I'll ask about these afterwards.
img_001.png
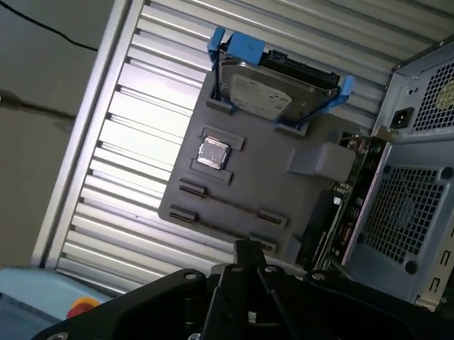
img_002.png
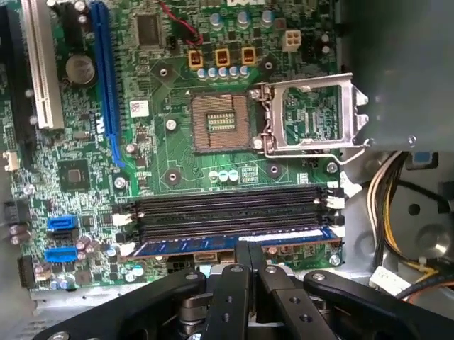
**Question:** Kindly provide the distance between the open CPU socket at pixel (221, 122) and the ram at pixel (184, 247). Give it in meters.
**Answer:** 0.091 meters

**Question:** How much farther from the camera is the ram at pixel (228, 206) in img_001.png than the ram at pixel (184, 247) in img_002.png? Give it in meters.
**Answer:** 0.179 meters

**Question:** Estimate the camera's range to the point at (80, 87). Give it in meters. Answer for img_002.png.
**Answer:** 0.197 meters

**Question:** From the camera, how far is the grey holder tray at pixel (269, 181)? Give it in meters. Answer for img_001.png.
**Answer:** 0.367 meters

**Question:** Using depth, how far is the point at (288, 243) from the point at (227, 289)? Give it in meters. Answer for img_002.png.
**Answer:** 0.092 meters

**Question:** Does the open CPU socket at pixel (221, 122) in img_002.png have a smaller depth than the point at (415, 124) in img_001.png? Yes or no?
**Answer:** yes

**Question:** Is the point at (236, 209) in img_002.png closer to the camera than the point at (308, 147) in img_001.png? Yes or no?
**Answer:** yes

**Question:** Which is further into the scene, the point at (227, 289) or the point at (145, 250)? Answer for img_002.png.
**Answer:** the point at (145, 250)

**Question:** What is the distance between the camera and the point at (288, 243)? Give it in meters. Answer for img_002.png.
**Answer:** 0.182 meters

